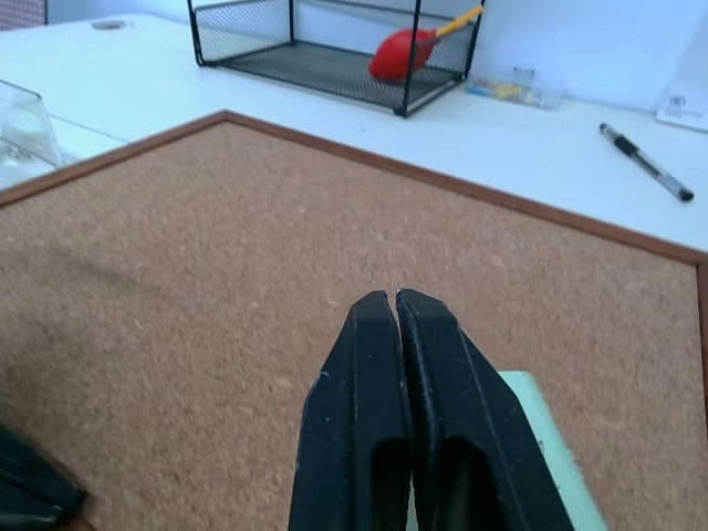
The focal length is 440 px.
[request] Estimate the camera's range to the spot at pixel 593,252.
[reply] 249 millimetres
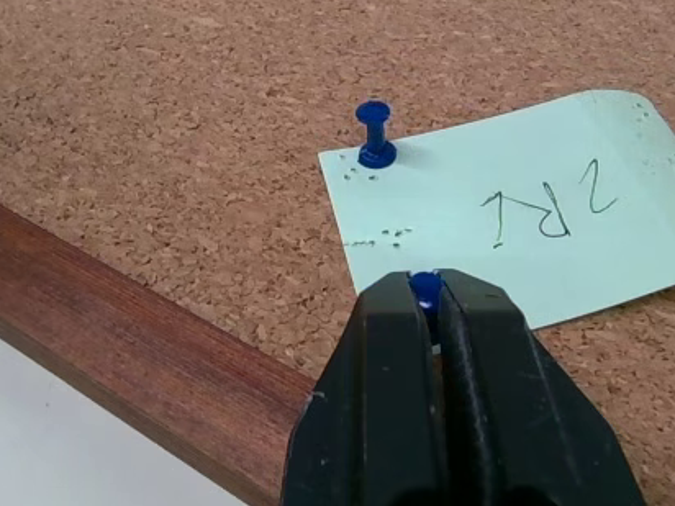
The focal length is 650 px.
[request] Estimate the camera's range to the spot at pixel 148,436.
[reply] 110 millimetres
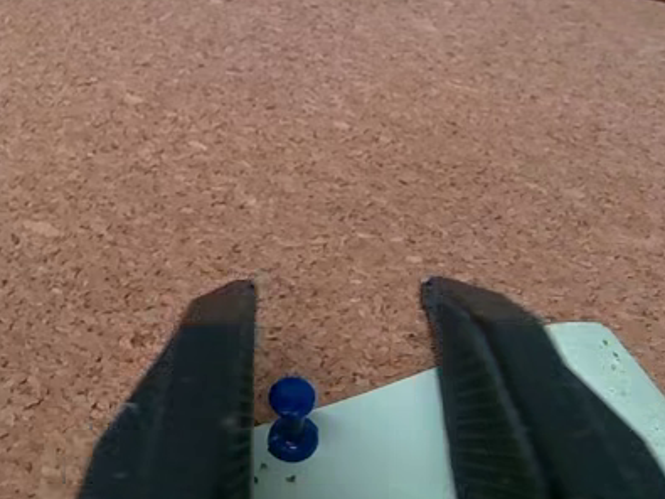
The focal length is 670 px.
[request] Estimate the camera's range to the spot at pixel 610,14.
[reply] 229 millimetres
